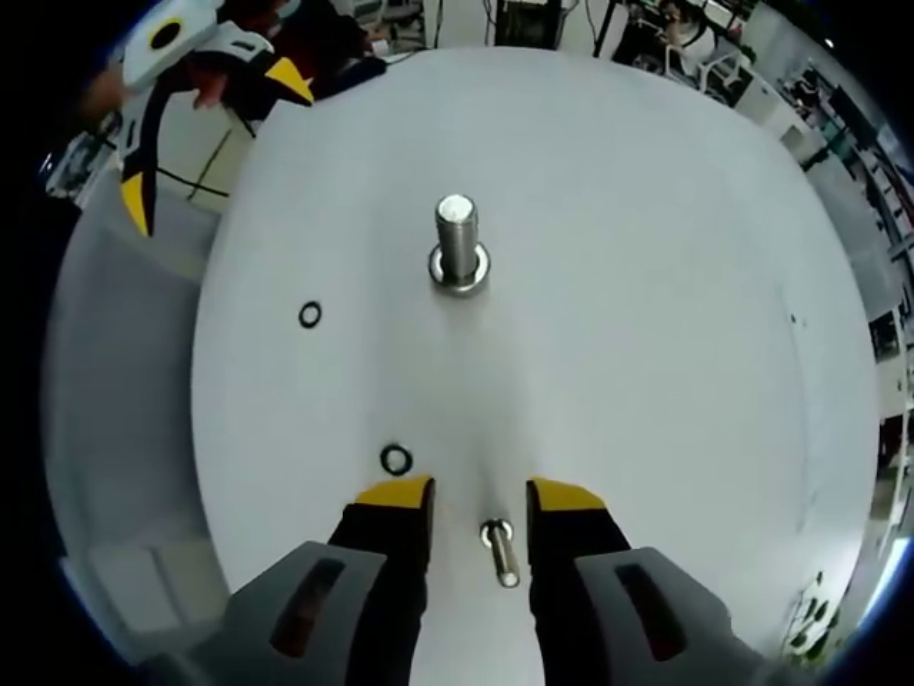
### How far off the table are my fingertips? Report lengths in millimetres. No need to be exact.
36

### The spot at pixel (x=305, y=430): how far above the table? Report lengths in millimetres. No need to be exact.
0

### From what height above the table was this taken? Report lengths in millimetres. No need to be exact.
172

